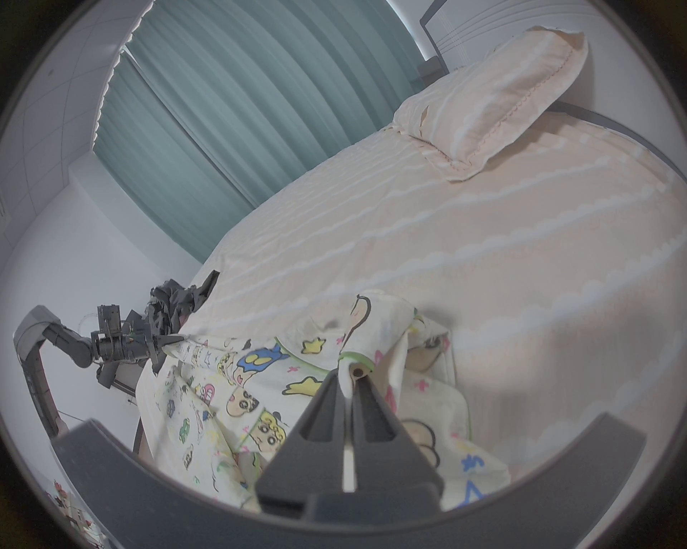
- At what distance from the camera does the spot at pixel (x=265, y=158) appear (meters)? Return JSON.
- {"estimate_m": 1.27}
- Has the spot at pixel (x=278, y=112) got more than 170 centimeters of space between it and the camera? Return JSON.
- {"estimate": false}
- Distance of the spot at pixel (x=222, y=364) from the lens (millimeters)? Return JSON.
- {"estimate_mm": 205}
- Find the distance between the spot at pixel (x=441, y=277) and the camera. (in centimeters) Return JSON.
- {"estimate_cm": 15}
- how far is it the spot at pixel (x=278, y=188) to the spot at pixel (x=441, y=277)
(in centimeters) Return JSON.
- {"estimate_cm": 165}
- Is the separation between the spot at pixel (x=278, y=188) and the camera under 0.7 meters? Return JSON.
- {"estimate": false}
